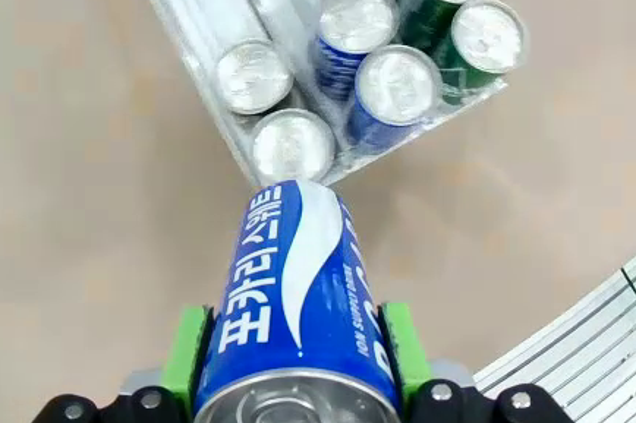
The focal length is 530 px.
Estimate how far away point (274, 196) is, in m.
0.195
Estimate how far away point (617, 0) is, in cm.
47.5
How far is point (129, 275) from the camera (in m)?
0.454
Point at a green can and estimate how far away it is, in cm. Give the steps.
Location: (482, 46)
Opposite edges: (456, 16), (495, 80)
Apparent span = sqrt((495 - 456)**2 + (80 - 16)**2) = 75 px
True span ~ 4.9 cm
Depth = focal length * true span / apparent span = 530 * 4.9 / 75 = 34.6 cm
